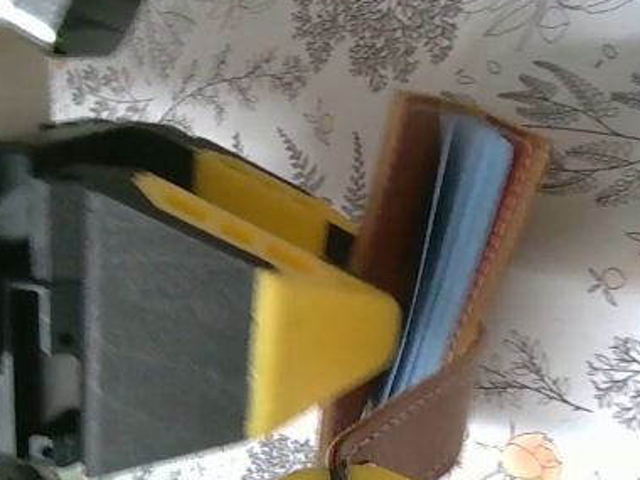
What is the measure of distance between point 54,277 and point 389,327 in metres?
0.07

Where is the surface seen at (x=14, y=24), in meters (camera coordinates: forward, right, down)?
(0.133, -0.062, -0.043)

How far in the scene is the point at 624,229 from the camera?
0.549ft

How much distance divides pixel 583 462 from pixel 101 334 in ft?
0.43

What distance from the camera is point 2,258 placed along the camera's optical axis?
0.14 metres

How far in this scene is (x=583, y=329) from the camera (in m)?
0.17

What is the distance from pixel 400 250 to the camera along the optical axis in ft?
0.48

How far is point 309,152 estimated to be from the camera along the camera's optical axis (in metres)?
0.26

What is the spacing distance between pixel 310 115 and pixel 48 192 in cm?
14.5

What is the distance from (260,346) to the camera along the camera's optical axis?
12.3 cm

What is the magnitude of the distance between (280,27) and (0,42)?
0.14 m

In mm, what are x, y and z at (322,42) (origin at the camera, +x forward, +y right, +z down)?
(249, 1, -74)

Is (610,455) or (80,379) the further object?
(610,455)

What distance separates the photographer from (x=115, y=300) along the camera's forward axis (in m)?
0.12

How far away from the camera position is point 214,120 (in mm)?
301

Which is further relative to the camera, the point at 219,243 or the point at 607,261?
the point at 607,261

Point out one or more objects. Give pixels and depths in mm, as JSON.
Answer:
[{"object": "card holder", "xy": [521, 192], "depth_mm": 135}]

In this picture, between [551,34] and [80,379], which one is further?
[551,34]
